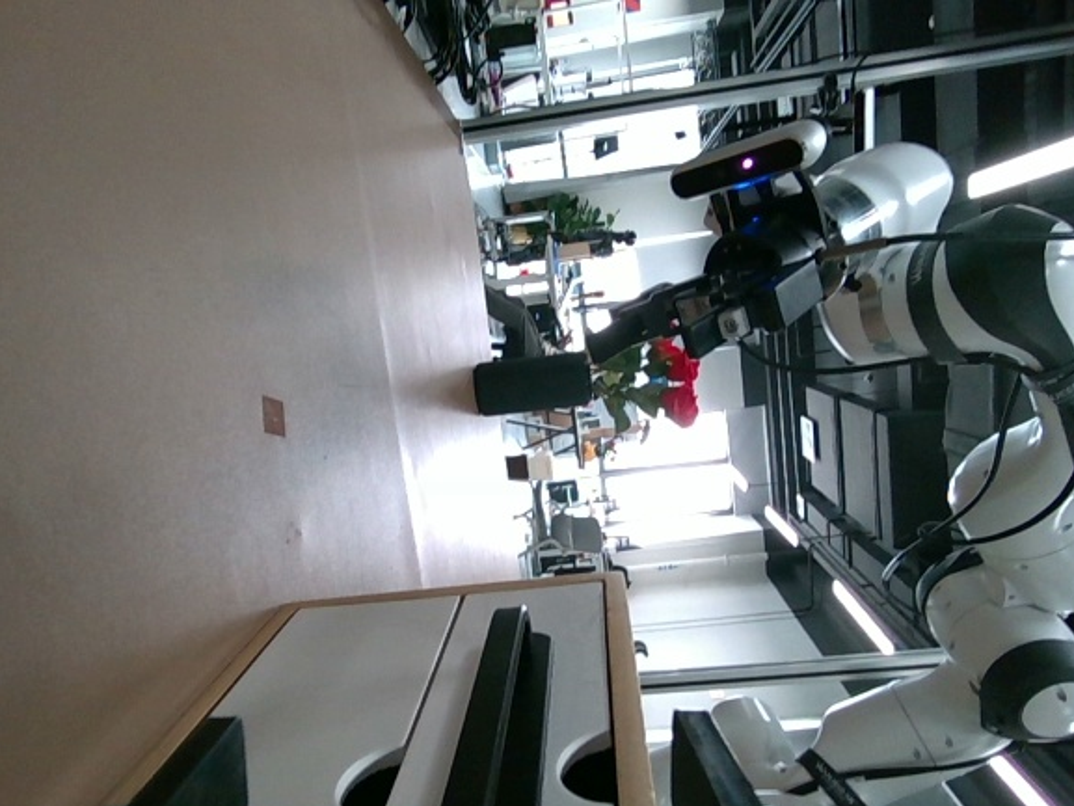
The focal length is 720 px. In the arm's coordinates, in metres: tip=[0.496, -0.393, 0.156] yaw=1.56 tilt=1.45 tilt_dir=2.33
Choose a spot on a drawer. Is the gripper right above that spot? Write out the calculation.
Drawer: pixel (576, 669)
Where the gripper would land: left of the picture
Offset right in the picture ≈ 0.150 m
Offset up in the picture ≈ 0.073 m
Picture right, in the arm's axes = (cos(yaw), sin(yaw)) = (cos(1.56), sin(1.56)) = (0.011, 1.000)
Picture up, in the arm's axes = (-sin(yaw), cos(yaw)) = (-1.000, 0.011)
Move = offset right × picture right + offset up × picture up = 0.150 × (0.011, 1.000) + 0.073 × (-1.000, 0.011) = (-0.071, 0.151) m
Target = tip + move = (0.496, -0.393) + (-0.071, 0.151) = (0.425, -0.242) m
Length of the move = √((-0.071)² + 0.151²) = 0.167 m
Lined up (within 0.02 m)? 0.167 ≥ 0.02, so no
